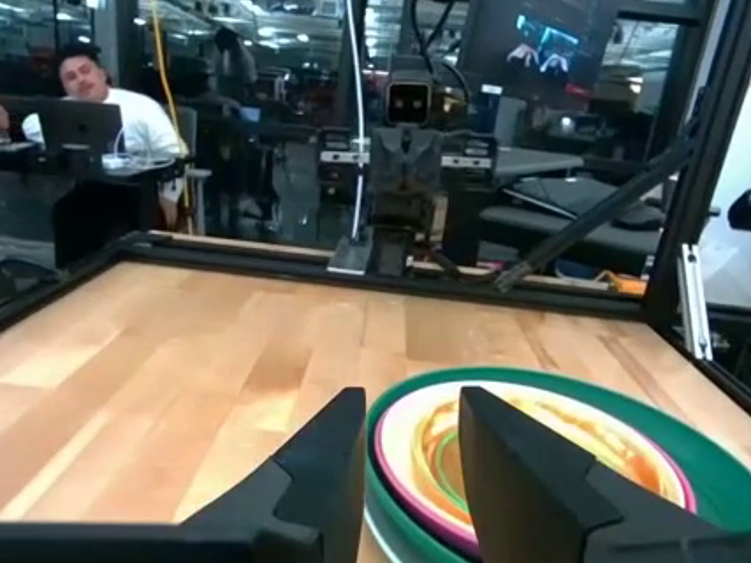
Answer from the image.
the dark green plate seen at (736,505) lateral offset from the fingertips: right by 23.6 cm
vertical aim offset for the dark green plate, gripper frame: down by 18.9 cm
the dark green plate ahead of fingertips along the gripper's pointing direction: 20.5 cm
